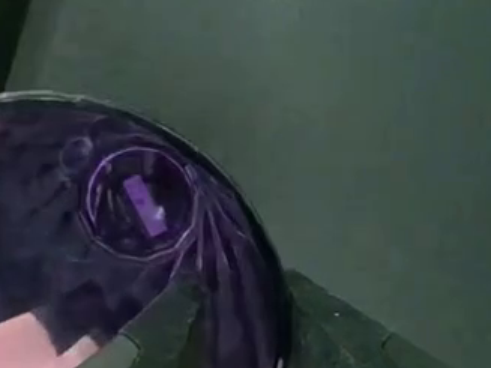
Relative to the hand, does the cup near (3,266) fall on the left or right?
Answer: left
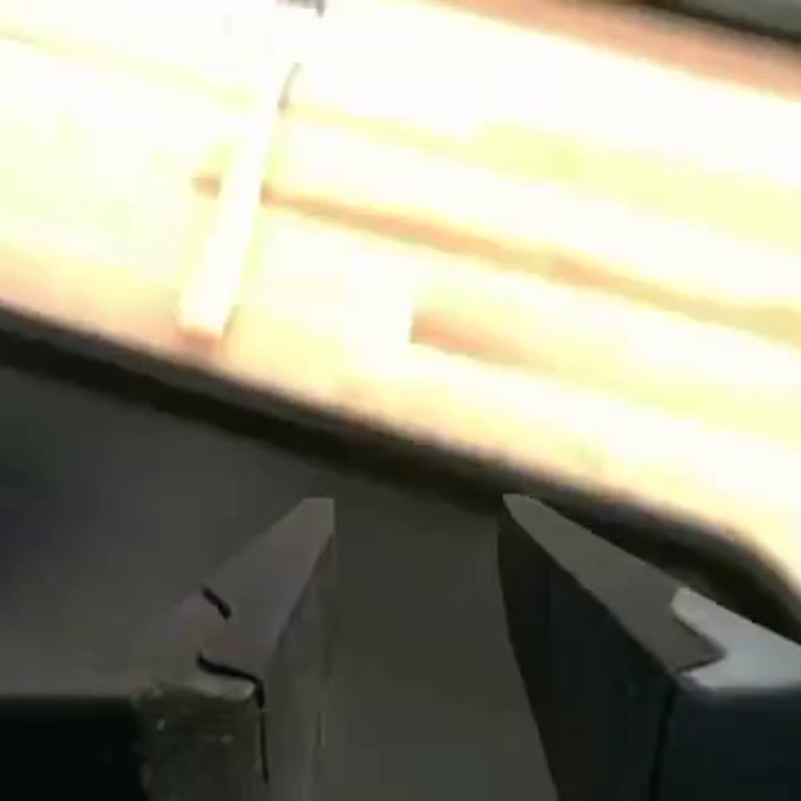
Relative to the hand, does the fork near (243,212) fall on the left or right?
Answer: left
